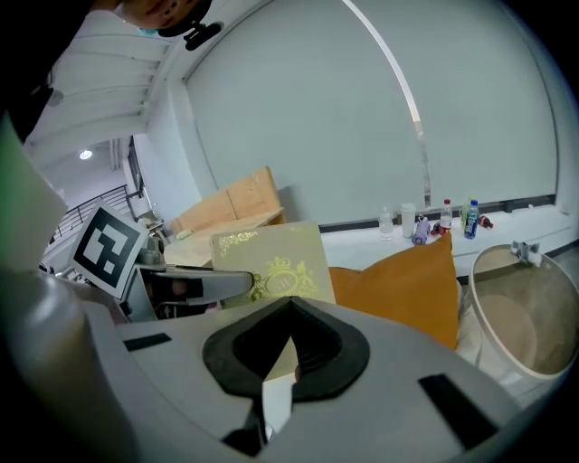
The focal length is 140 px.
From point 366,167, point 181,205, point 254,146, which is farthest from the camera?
point 181,205

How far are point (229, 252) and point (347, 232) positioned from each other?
0.972m

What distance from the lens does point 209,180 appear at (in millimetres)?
1275

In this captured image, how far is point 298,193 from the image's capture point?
0.998 m

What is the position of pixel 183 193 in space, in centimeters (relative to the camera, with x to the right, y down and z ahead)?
(-127.8, -44.5, 134.3)

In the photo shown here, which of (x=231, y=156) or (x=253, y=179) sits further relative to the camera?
(x=231, y=156)

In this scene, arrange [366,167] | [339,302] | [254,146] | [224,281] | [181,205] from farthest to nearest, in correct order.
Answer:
[181,205] > [254,146] > [366,167] > [339,302] > [224,281]

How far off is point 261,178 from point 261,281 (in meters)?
0.787

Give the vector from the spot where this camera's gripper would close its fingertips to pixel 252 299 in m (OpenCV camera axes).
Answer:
(-0.040, 0.031, 0.049)

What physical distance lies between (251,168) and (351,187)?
80.4 cm

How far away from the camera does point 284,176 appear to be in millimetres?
979

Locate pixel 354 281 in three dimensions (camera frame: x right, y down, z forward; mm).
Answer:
(178, 142, 354)

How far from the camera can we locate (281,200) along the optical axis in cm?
108.3

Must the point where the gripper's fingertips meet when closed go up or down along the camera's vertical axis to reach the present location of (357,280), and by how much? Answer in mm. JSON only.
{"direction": "down", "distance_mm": 85}

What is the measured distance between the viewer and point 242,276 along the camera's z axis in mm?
148

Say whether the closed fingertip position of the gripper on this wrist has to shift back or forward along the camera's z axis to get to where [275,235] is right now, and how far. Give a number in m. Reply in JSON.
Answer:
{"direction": "forward", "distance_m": 0.076}

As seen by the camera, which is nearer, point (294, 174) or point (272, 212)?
point (272, 212)

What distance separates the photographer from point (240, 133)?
94.9 cm

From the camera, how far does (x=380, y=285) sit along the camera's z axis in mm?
316

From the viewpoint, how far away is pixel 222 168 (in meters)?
1.192

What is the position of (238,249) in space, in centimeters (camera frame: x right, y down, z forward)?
(-6.8, 2.3, 16.9)

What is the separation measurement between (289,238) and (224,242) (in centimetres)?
8.6

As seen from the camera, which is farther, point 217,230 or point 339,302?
point 217,230

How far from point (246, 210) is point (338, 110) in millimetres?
900

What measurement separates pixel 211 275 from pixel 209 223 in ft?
4.373

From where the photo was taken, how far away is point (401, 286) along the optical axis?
0.948 feet

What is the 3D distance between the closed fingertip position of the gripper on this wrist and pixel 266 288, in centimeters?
6.5
